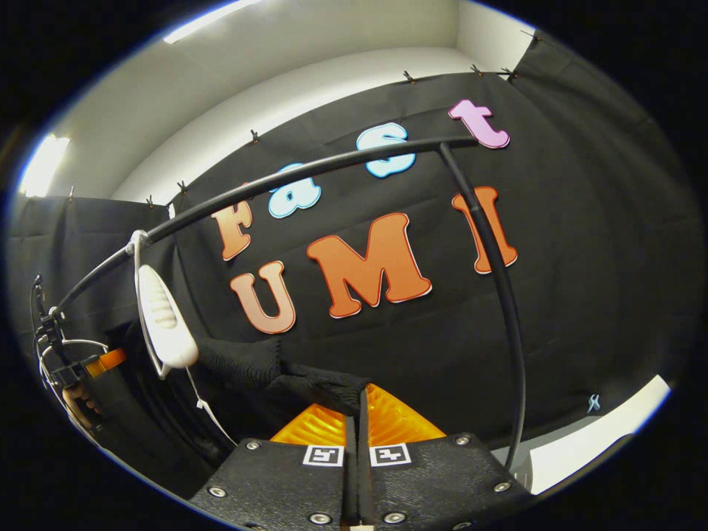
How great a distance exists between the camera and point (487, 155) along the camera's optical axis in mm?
712

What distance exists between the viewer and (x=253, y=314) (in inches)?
37.39

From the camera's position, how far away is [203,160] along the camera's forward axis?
1229mm

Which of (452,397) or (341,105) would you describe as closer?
(452,397)

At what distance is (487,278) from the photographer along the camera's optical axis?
0.711 meters

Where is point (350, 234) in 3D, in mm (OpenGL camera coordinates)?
(-11, 123, -825)

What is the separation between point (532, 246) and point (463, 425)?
2.966 feet

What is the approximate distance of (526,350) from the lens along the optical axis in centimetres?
67.2

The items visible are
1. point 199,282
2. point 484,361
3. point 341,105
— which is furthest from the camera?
point 199,282

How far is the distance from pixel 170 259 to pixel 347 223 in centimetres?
100.6

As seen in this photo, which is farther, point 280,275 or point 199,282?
point 199,282

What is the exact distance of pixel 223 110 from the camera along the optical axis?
1365 millimetres

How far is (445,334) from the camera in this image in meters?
0.747

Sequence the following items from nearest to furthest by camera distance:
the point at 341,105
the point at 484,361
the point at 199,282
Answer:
the point at 484,361 → the point at 341,105 → the point at 199,282

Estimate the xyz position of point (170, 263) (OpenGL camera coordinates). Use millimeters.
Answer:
(-995, 19, -998)

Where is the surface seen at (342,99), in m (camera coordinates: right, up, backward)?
(-0.053, 0.923, -0.884)

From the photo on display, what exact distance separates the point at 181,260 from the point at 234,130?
3.437 feet

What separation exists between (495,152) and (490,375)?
0.982m

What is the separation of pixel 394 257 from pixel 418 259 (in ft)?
0.271

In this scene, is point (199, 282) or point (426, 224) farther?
point (199, 282)

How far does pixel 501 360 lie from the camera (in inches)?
27.30

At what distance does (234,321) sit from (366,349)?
2.081ft

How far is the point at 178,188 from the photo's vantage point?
3.895ft
